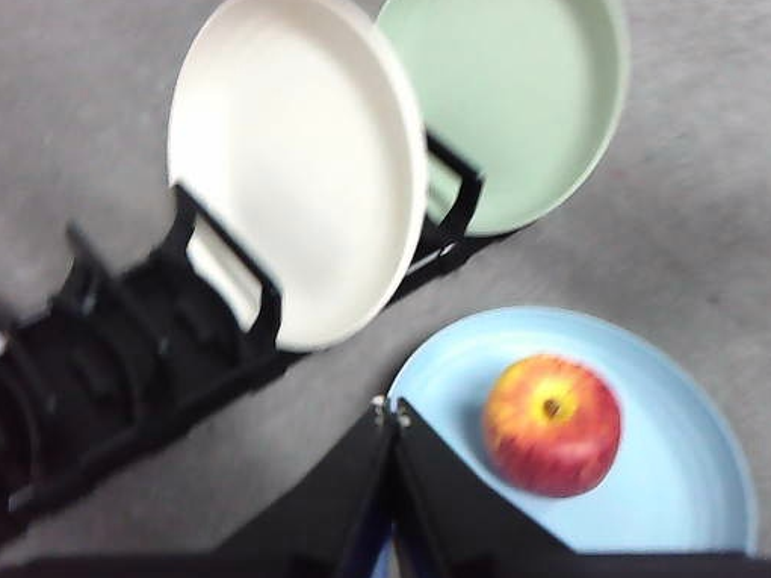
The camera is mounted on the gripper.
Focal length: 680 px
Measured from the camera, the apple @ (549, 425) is 0.34 m away.
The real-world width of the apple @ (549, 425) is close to 0.07 m.
